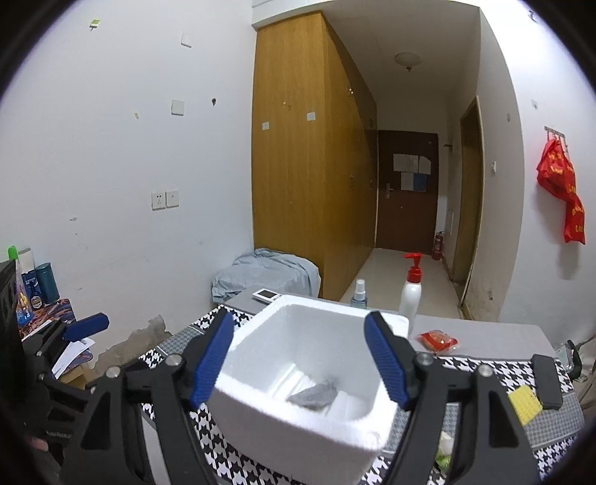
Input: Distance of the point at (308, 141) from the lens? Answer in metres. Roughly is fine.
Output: Estimated at 1.37 metres.
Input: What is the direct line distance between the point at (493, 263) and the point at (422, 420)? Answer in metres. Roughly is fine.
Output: Around 1.79 metres.
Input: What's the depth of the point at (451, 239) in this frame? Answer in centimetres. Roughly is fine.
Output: Around 260 centimetres.
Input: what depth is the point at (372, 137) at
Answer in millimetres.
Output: 2861 millimetres from the camera.
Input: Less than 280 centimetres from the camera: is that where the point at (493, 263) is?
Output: Yes
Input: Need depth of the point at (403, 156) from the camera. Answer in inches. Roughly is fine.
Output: That's 127 inches.
